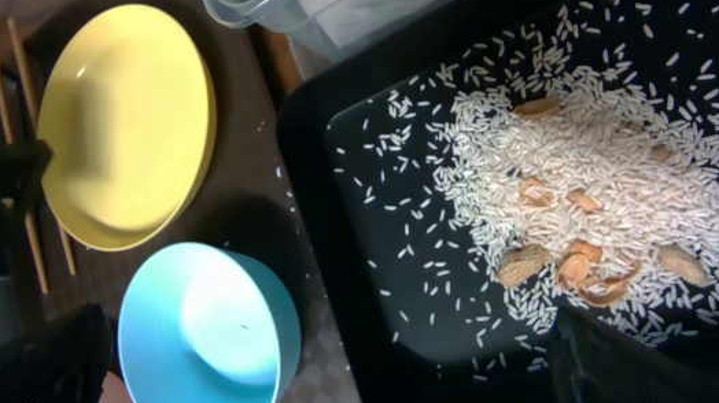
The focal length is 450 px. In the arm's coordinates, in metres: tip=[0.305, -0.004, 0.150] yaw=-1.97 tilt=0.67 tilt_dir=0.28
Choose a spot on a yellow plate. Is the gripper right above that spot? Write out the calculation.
Yellow plate: pixel (128, 106)
Where the gripper would land: (457, 268)
Error right in the image ≈ -0.246 m
Error up in the image ≈ 0.110 m
Image right, in the arm's axes = (cos(yaw), sin(yaw)) = (cos(-1.97), sin(-1.97)) = (-0.389, -0.921)
Image up, in the arm's axes = (-sin(yaw), cos(yaw)) = (0.921, -0.389)
Move = error right · image right + error up · image up = -0.246 · (-0.389, -0.921) + 0.110 · (0.921, -0.389) = (0.197, 0.184) m
Target = tip + move = (0.305, -0.004) + (0.197, 0.184) = (0.502, 0.180) m
Distance to move = √(0.197² + 0.184²) = 0.270 m
Lined up (within 0.02 m)? 0.270 ≥ 0.02, so no
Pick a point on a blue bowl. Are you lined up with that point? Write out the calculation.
Blue bowl: pixel (210, 326)
Where the gripper would land: (457, 268)
Error right in the image ≈ -0.161 m
Error up in the image ≈ -0.048 m
Image right, in the arm's axes = (cos(yaw), sin(yaw)) = (cos(-1.97), sin(-1.97)) = (-0.389, -0.921)
Image up, in the arm's axes = (-sin(yaw), cos(yaw)) = (0.921, -0.389)
Move = error right · image right + error up · image up = -0.161 · (-0.389, -0.921) + (-0.048) · (0.921, -0.389) = (0.018, 0.167) m
Target = tip + move = (0.305, -0.004) + (0.018, 0.167) = (0.323, 0.163) m
Distance to move = √(0.018² + 0.167²) = 0.168 m
Lined up (within 0.02 m)? 0.168 ≥ 0.02, so no
